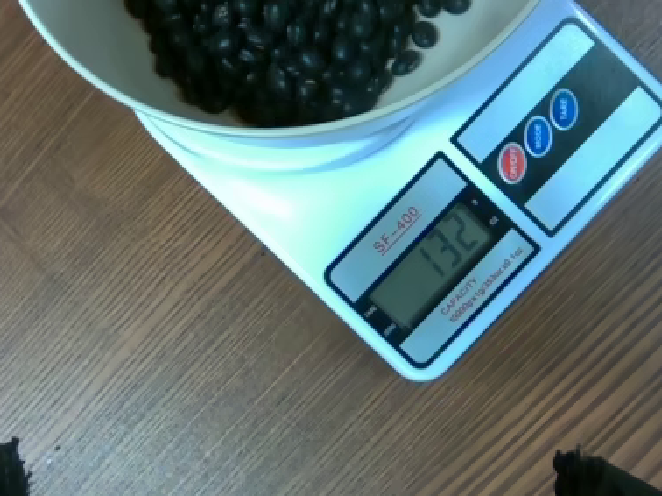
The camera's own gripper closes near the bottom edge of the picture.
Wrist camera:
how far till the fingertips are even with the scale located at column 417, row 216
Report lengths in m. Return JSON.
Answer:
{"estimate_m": 0.140}
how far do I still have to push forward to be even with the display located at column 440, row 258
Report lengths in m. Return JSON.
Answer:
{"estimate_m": 0.133}
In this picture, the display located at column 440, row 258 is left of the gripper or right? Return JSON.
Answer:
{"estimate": "right"}
